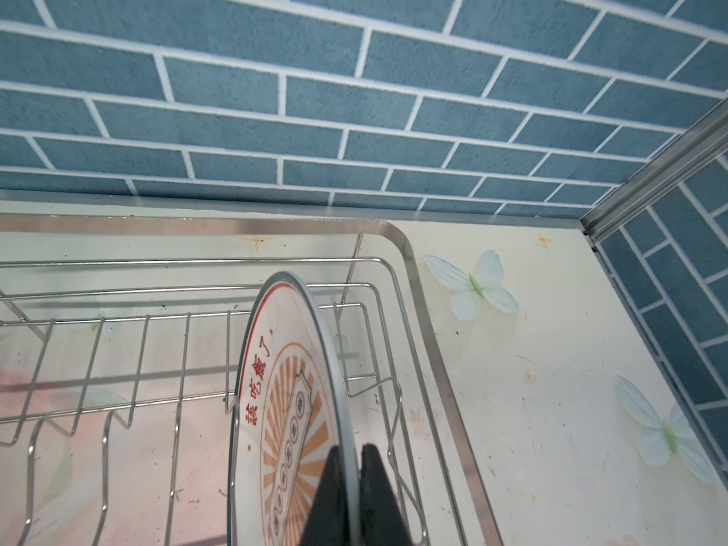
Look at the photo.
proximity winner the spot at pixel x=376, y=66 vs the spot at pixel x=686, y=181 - the spot at pixel x=376, y=66
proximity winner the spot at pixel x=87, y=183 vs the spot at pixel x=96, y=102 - the spot at pixel x=96, y=102
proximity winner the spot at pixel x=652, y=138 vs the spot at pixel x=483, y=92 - the spot at pixel x=483, y=92
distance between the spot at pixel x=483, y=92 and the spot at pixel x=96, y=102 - 34.3 cm
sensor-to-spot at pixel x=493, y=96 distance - 31.2 cm
